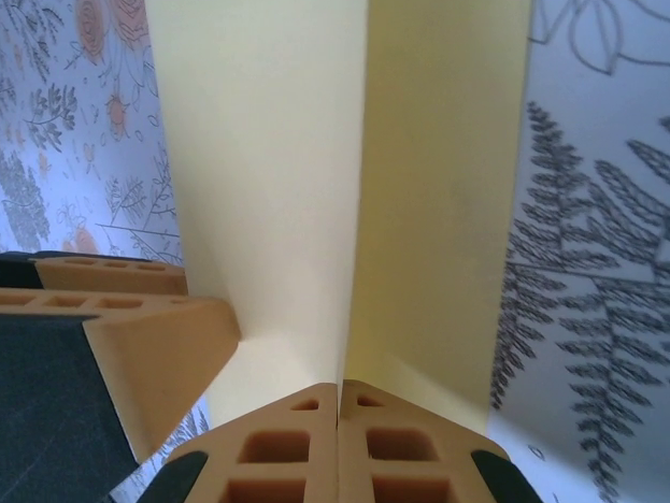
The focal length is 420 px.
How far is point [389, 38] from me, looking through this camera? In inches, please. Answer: 3.3 in
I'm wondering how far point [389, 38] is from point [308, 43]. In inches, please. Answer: 0.7 in
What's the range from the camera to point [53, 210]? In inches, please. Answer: 11.4 in
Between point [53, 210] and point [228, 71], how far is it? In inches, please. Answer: 9.8 in
